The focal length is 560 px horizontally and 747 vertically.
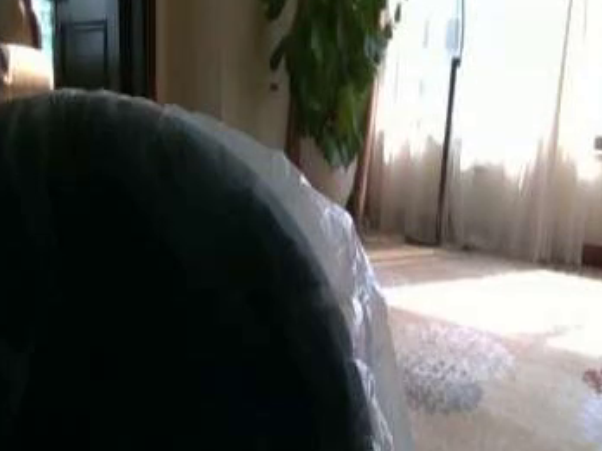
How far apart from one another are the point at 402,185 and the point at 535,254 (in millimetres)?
886

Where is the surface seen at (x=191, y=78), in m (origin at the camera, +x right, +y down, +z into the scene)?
(-0.591, -0.588, 3.183)

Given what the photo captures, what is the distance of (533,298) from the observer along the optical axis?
7.935ft

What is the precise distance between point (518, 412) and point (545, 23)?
7.251 feet

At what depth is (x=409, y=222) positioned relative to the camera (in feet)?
11.67

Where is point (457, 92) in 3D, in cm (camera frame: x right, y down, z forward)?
(92.9, -58.9, 336.1)

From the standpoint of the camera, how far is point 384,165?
362.7 centimetres

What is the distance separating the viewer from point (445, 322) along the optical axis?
2.01 meters

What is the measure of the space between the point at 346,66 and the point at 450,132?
0.78 meters

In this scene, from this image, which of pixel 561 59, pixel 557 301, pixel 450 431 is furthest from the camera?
pixel 561 59

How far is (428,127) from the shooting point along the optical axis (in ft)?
11.36

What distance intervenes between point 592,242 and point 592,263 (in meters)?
0.09

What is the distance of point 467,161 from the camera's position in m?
3.34

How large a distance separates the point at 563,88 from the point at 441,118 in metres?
0.69

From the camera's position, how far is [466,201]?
3.36 m

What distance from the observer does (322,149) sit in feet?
9.79

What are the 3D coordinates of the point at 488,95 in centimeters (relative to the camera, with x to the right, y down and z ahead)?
(108.7, -56.1, 326.3)

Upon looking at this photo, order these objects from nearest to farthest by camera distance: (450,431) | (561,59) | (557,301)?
(450,431), (557,301), (561,59)

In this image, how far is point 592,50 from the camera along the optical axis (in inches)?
117.38

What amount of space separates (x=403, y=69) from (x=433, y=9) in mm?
309

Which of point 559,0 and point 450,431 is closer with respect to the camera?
point 450,431

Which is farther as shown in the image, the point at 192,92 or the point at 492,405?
the point at 192,92
